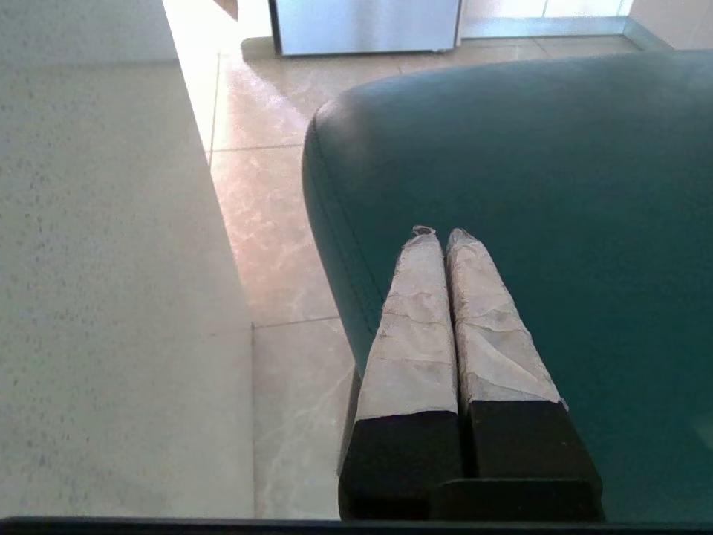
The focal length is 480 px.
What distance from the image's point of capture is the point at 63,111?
266 mm

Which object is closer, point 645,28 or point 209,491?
point 209,491

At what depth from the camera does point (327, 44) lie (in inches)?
67.55

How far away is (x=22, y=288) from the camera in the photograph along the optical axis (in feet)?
0.70

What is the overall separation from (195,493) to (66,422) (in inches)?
9.80

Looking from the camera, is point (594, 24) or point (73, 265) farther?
point (594, 24)

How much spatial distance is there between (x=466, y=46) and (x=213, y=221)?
1.58 m

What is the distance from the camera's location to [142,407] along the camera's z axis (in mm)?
338

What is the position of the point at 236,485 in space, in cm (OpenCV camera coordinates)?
(-15.2, 28.0, 62.9)

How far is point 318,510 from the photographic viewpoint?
719 millimetres

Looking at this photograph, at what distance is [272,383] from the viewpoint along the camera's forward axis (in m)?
0.87

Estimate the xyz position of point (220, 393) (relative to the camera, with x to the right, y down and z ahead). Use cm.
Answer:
(-16.4, 15.5, 60.6)

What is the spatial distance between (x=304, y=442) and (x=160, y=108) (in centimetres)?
55.3

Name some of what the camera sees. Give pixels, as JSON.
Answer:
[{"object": "teal leather", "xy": [628, 222]}]

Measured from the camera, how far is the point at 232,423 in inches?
25.80

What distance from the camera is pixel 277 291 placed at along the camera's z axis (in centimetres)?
102.5

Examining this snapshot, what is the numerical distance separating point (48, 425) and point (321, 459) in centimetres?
60.7

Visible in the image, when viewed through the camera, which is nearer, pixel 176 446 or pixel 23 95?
pixel 23 95
